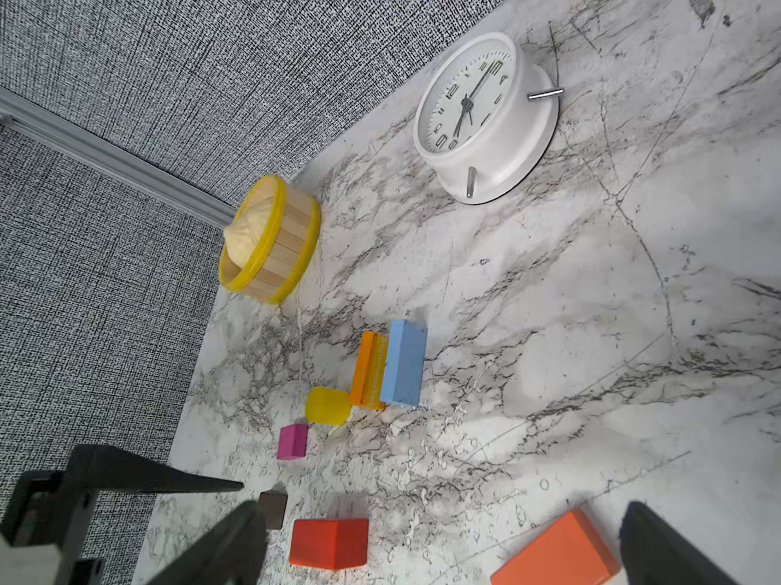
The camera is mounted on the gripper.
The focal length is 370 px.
(1) From the camera's view, the space between the orange block located at (566, 563) and the yellow cylinder located at (329, 401) lies on which side of the orange block located at (566, 563), left or right?
Solution: left
(2) Facing the camera, which way do I nudge the yellow cylinder located at (329, 401) so it gets nearer the orange block located at (566, 563), my right or left?
Solution: left
(3) Someone says the orange block located at (566, 563) is farther from the camera than the yellow cylinder located at (329, 401). Are they right?
Solution: no
(4) After a quarter turn clockwise of the image, which of the yellow cylinder located at (329, 401) or the orange block located at (566, 563) lies closer to the left edge?
Solution: the orange block
(5) If the orange block located at (566, 563) were perfectly sharp in this shot, would any blur on the yellow cylinder located at (329, 401) come from it being behind the focus or in front of the focus?
Solution: behind the focus
